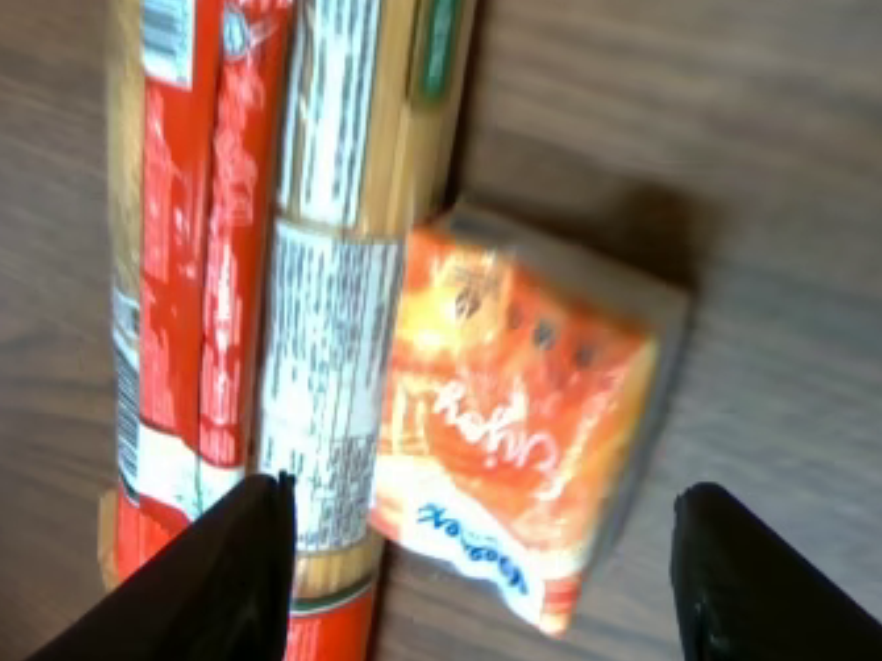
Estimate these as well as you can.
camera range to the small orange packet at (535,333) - 15.5 cm
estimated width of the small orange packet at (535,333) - 5.1 cm
